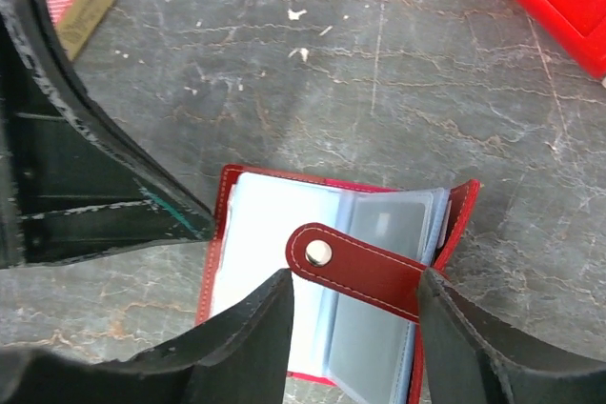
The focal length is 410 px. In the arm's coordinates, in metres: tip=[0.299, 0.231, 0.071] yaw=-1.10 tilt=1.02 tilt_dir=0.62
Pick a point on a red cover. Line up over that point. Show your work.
Red cover: pixel (396, 295)
Spot straight below the gripper: (355, 276)
Offset right in the image ≈ 0.015 m
Offset up in the image ≈ -0.008 m
Image right, in the arm's axes = (cos(yaw), sin(yaw)) = (cos(-1.10), sin(-1.10)) = (0.454, -0.891)
Image up, in the arm's axes = (-sin(yaw), cos(yaw)) = (0.891, 0.454)
Move = offset right × image right + offset up × image up = 0.015 × (0.454, -0.891) + (-0.008) × (0.891, 0.454) = (0.000, -0.017) m
Target = tip + move = (0.299, 0.231) + (0.000, -0.017) = (0.299, 0.214) m
Length of the move = √(0.000² + (-0.017)²) = 0.017 m
Lined up before the move (within 0.02 m)? 0.017 < 0.02, so yes
